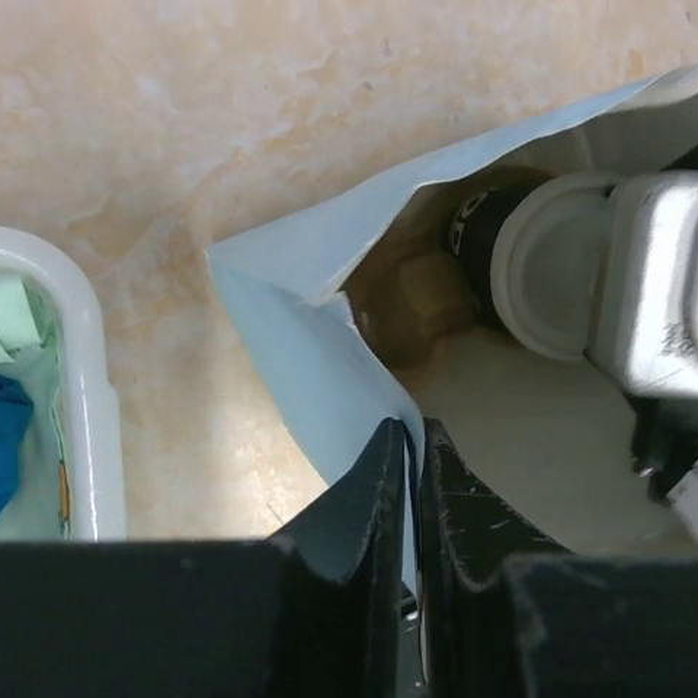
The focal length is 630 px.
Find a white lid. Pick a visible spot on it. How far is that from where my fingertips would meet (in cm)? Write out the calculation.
Where the fingertips would meet: pixel (411, 431), depth ≈ 14.9 cm
White lid: pixel (557, 229), depth ≈ 25.8 cm
Forward = object depth - fingertip depth = 25.8 - 14.9 = 10.9 cm
Right of the fingertips ≈ 6.0 cm
Down from the fingertips ≈ -6.9 cm
Distance = √(forward² + right² + down²) = √(10.9² + 6.0² + (-6.9)²) = 14.2 cm
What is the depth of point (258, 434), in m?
0.370
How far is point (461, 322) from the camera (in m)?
0.335
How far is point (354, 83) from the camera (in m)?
0.368
